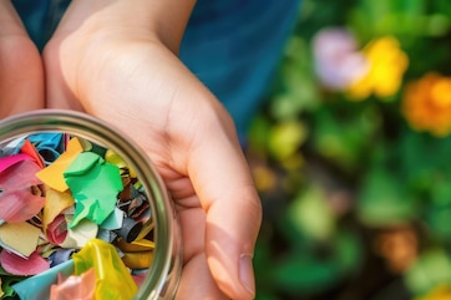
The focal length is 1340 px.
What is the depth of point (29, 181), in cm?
53.8
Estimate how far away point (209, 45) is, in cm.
65.0
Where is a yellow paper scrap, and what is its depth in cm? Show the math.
Location: (60, 167)
Opposite edges: (47, 186), (79, 140)
Size in the image = sqrt((79 - 47)^2 + (186 - 140)^2) = 56 px
Real size ≈ 2.2 cm
Distance from the camera = focal length * real size / size in the image = 1340 * 2.2 / 56 = 52.6 cm
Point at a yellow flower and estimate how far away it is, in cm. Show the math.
Location: (381, 70)
Opposite edges: (361, 98), (396, 40)
Size in the image = sqrt((396 - 361)^2 + (98 - 40)^2) = 68 px
Real size ≈ 4.0 cm
Distance from the camera = focal length * real size / size in the image = 1340 * 4.0 / 68 = 78.8 cm
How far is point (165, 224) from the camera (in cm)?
50.9
